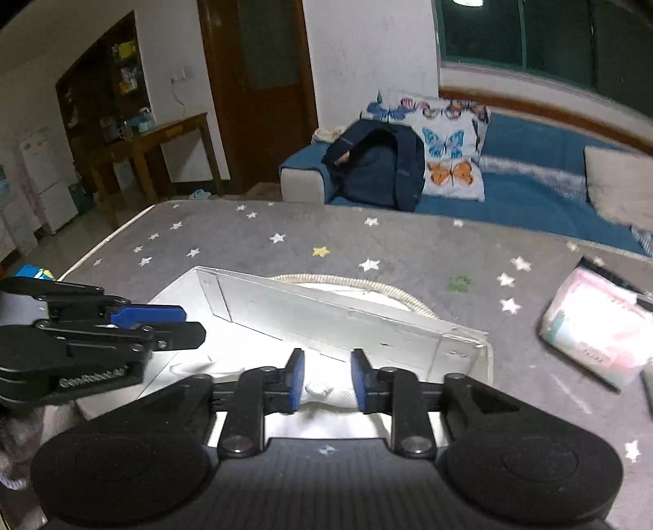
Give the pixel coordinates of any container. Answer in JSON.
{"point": [335, 314]}
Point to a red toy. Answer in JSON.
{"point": null}
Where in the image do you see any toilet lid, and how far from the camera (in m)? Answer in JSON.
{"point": null, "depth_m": null}
